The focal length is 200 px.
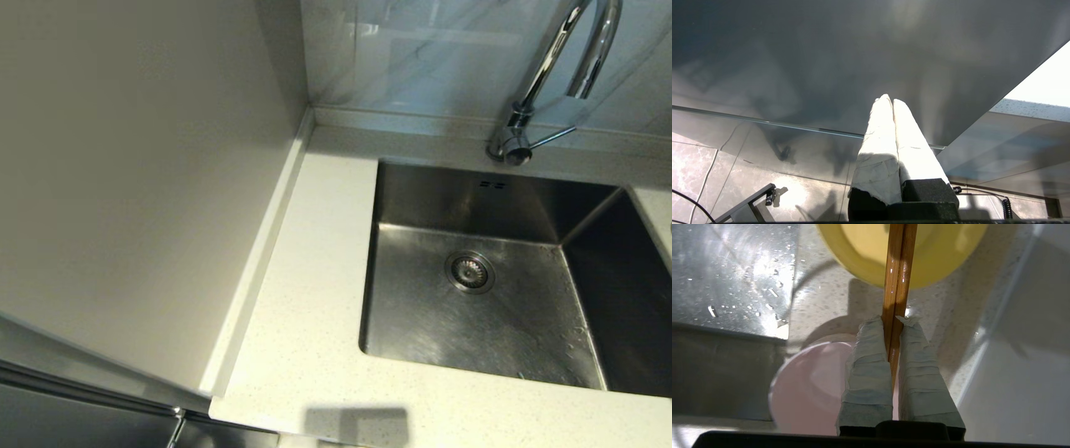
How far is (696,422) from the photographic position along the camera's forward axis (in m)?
0.243

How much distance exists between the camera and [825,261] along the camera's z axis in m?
0.185

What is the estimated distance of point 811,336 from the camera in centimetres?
20.8

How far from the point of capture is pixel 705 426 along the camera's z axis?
0.789ft
